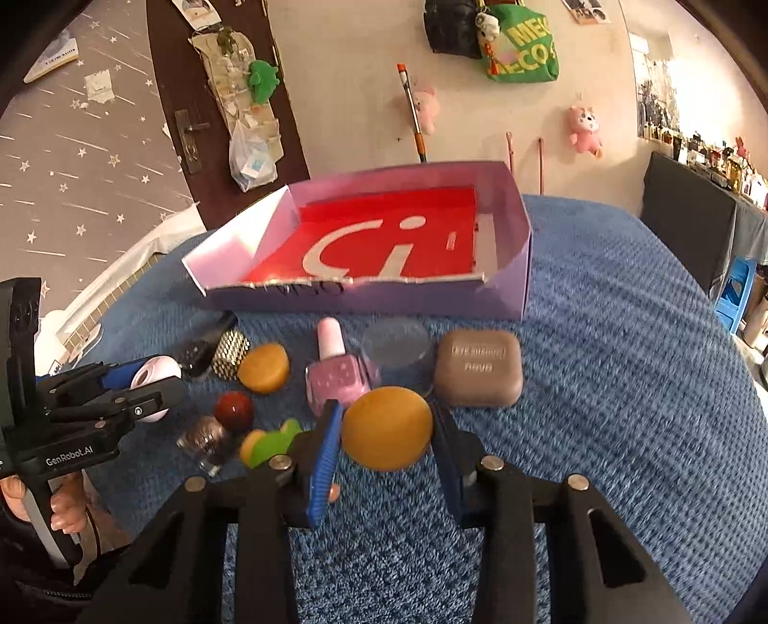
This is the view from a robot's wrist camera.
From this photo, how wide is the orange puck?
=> Around 3.3 centimetres
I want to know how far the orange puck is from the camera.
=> Around 10.3 centimetres
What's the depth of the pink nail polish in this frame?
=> Around 16.2 centimetres
